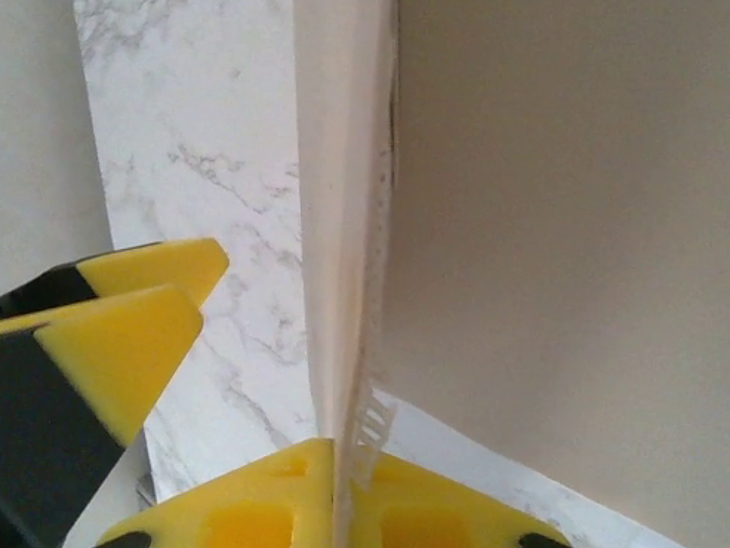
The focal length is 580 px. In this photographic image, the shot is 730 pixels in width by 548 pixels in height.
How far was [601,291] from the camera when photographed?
0.20 m

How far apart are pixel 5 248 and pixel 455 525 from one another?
21.69 inches

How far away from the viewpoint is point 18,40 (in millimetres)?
481

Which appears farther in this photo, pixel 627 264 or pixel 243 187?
pixel 243 187

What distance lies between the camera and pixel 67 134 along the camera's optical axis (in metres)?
0.52

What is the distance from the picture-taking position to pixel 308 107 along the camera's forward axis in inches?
10.96

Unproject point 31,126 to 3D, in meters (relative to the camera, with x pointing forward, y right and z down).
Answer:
(0.501, -0.300, -0.133)

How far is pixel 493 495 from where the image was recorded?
25.9 cm

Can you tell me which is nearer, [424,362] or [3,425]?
[3,425]

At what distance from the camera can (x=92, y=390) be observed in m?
0.13

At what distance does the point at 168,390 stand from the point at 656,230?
0.44 metres

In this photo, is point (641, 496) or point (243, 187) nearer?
point (641, 496)

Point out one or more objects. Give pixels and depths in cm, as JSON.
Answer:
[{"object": "folder", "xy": [557, 184], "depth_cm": 19.8}]

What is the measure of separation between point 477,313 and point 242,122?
177 millimetres

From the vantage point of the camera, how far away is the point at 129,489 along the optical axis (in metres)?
0.65

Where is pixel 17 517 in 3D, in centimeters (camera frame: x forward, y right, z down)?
(13.4, -8.2, 5.7)

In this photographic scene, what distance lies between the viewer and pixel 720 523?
0.19 metres

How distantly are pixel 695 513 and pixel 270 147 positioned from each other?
0.24 m
